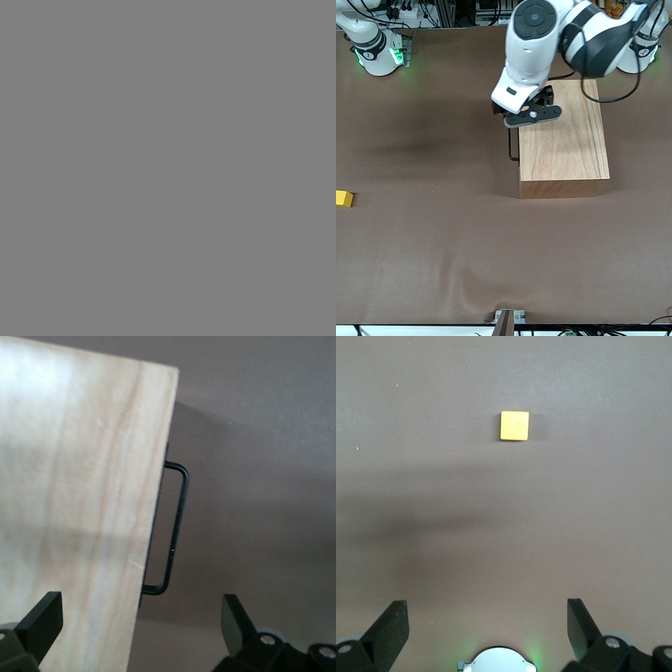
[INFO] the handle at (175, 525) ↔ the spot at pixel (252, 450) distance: 0.215 metres
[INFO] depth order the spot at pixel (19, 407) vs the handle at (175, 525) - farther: the handle at (175, 525)
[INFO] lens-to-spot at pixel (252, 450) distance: 0.457 metres
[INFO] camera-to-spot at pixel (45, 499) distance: 0.254 metres
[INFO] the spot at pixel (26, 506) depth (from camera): 0.255 metres
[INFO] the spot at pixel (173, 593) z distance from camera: 0.516 metres
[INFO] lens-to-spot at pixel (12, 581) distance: 0.274 metres
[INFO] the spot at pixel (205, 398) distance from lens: 0.436 metres
